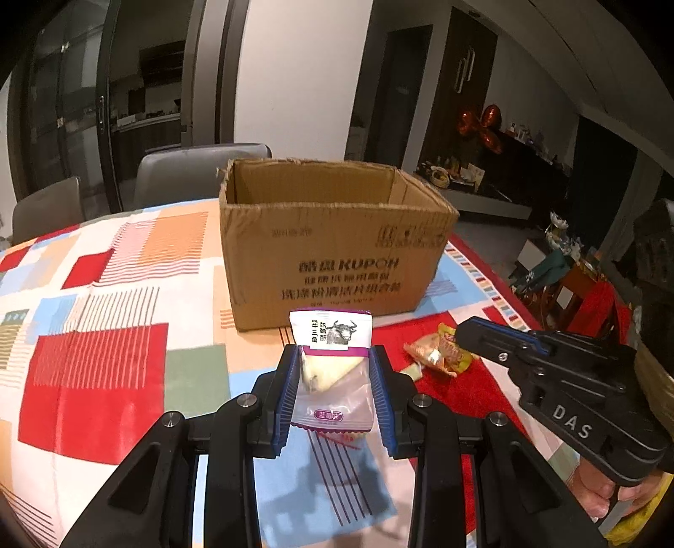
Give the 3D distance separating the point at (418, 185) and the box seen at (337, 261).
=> That's roughly 16.2 centimeters.
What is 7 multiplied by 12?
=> 7 multiplied by 12 is 84.
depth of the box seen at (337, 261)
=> The camera is 24.0 centimeters from the box seen at (337, 261).
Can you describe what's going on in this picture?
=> A black gripper is holding a small packaged item above a table covered with a colourful patchwork-patterned cloth. An open cardboard box stands on the table, with another shiny wrapped item lying nearby. Behind the table are dark chairs, glass doors and a dim room with dark furniture.
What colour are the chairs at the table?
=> Dark grey or black
